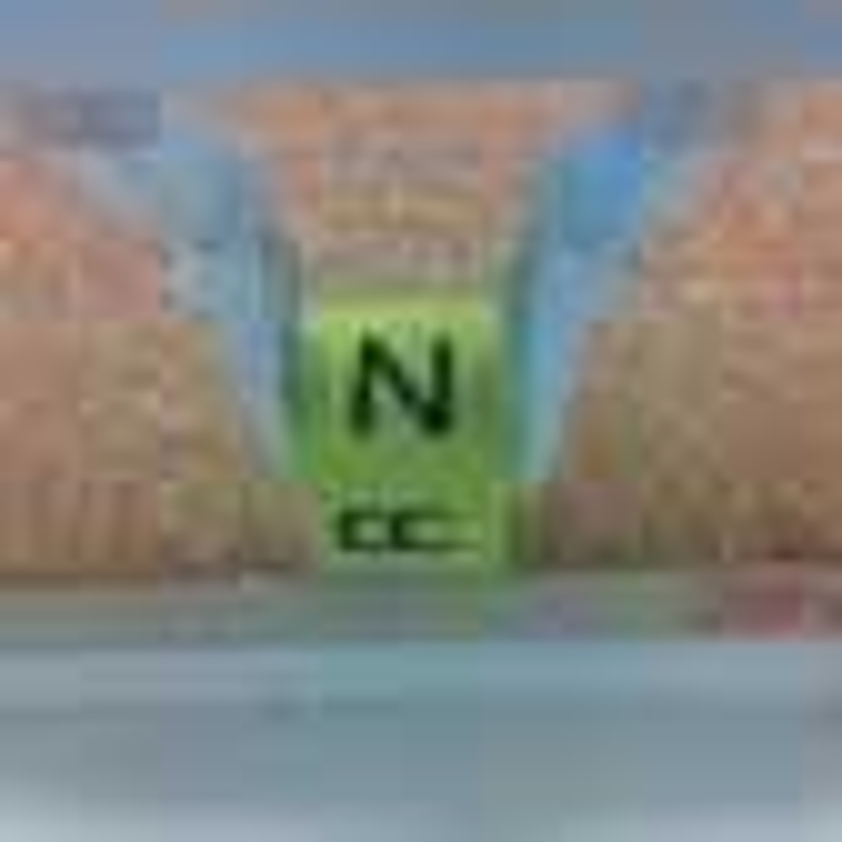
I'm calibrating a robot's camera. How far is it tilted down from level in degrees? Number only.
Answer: 58
